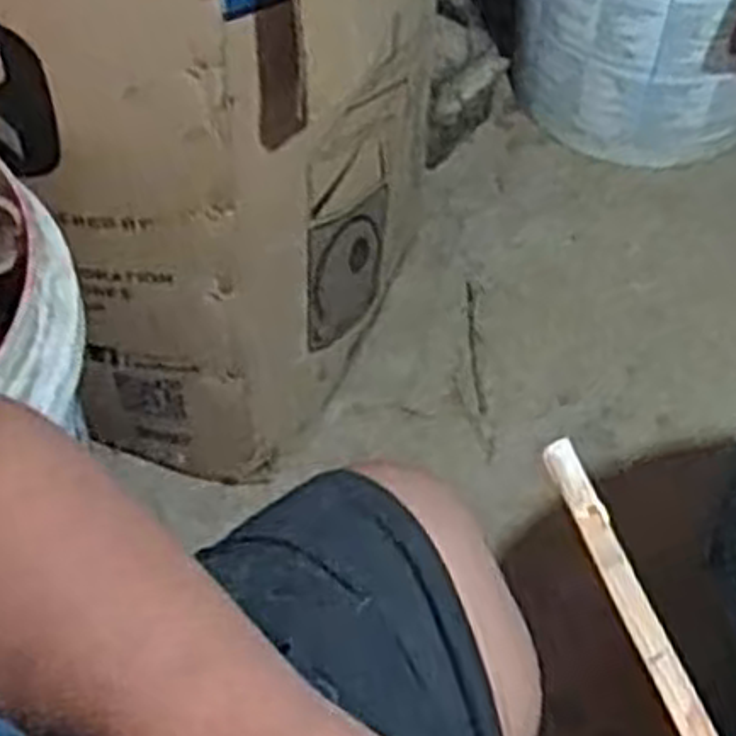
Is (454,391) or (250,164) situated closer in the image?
(250,164)

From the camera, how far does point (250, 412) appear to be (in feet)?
3.849

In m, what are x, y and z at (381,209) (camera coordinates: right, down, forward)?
(0.013, -0.153, 1.172)

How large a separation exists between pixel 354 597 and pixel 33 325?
28.8cm

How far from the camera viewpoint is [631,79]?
147.5cm

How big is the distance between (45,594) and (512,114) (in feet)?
4.544

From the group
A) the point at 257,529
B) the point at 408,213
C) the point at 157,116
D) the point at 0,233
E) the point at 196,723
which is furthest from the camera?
the point at 408,213

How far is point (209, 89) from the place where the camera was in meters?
0.874

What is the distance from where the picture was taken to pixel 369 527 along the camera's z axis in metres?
0.672

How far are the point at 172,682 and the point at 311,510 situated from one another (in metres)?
0.361

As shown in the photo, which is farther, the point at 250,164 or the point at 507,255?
the point at 507,255

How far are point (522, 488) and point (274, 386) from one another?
289mm

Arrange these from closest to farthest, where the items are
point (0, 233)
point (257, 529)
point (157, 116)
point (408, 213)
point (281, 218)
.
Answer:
point (257, 529), point (0, 233), point (157, 116), point (281, 218), point (408, 213)

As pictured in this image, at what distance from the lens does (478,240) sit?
149.8 cm

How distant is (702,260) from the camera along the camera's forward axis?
1453mm

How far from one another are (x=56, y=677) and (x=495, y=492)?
94.5cm

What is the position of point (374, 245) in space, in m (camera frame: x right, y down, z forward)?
(0.007, -0.121, 1.197)

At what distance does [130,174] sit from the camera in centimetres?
93.3

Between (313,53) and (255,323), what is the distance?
0.284 meters

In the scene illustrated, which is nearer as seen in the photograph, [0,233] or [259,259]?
[0,233]

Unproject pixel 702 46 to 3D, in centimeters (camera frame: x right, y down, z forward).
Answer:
(39.6, -38.0, 140.9)

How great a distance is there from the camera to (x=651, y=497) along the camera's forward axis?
1319mm

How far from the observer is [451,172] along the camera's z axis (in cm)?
156.0
